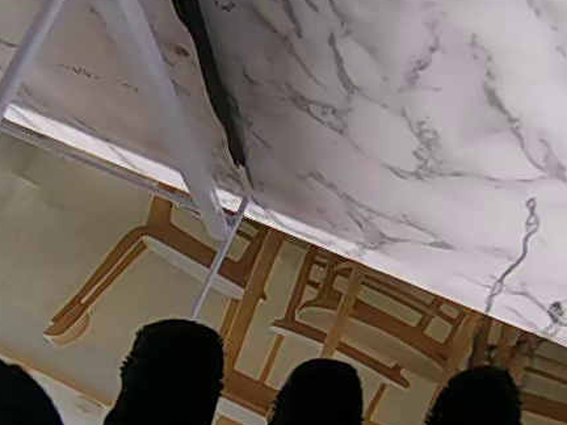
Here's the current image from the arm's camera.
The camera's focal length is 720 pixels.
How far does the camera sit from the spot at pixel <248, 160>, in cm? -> About 37.8 cm from the camera.
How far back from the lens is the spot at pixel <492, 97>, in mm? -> I'd estimate 228 mm.
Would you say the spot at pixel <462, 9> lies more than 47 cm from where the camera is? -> No.
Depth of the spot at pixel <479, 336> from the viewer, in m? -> About 0.749 m from the camera.
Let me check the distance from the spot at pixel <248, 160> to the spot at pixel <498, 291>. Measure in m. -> Approximately 0.150 m.
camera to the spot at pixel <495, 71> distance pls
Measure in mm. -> Its depth is about 215 mm.
